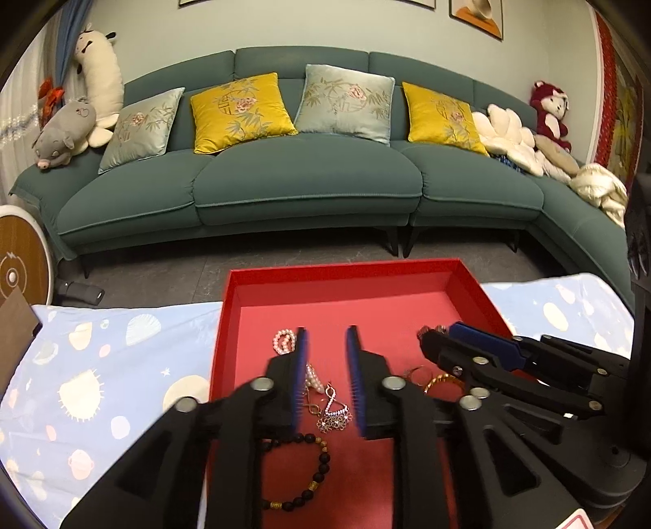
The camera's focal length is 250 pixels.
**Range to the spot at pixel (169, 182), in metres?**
~0.633 m

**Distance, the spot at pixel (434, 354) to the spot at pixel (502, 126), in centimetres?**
~157.4 cm

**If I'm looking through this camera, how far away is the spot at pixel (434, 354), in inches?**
~5.1 in

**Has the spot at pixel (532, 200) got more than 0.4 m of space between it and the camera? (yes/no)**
yes

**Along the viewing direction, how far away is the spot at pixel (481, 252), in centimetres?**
~104.2 cm

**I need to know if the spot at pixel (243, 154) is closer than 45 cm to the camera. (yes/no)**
no

